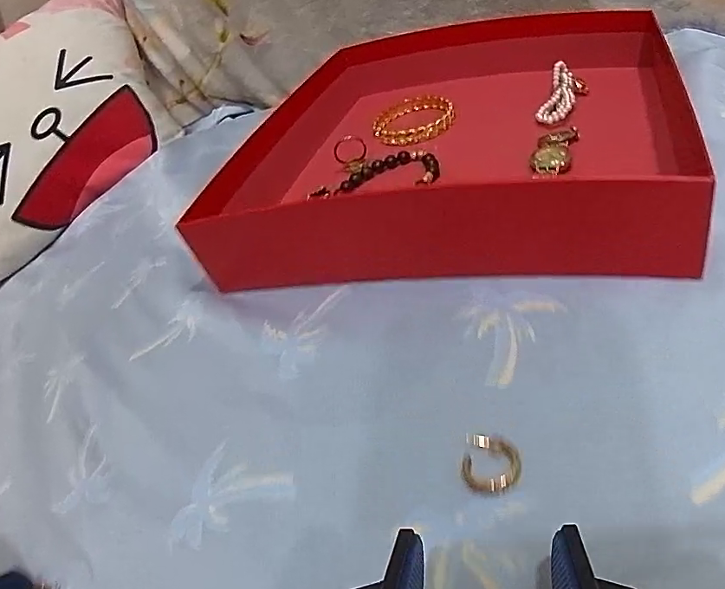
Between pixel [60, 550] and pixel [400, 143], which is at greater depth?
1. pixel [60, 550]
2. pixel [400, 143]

2

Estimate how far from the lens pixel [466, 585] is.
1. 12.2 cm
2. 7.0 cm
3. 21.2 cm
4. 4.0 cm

1

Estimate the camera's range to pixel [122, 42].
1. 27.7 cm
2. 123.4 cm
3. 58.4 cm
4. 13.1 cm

3

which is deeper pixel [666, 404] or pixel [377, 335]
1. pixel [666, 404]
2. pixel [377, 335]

2

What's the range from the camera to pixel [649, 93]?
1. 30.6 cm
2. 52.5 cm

1

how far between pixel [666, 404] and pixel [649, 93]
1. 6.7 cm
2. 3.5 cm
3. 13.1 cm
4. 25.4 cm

4

